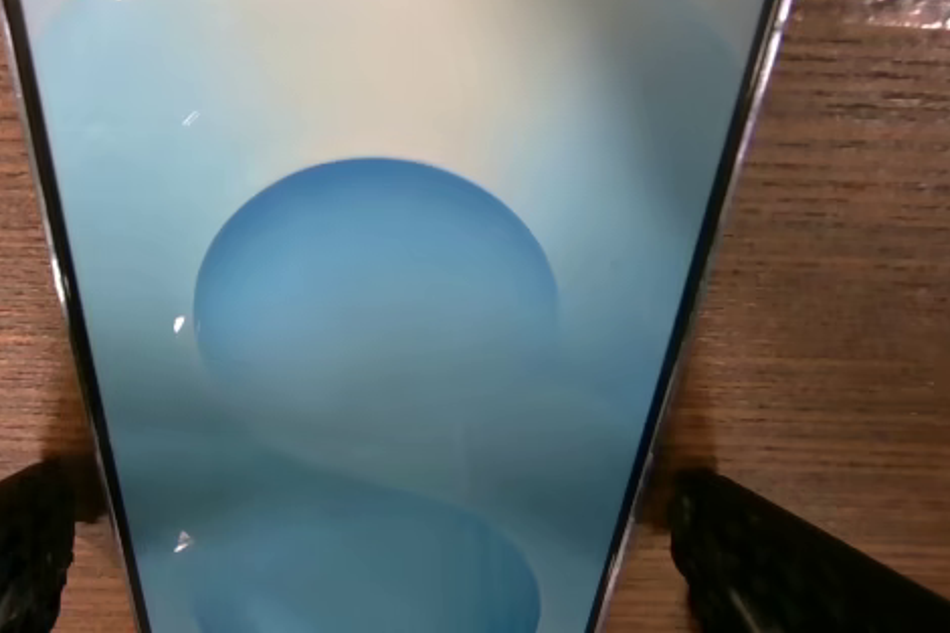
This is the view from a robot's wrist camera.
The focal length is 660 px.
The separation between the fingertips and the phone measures 2.3 inches.
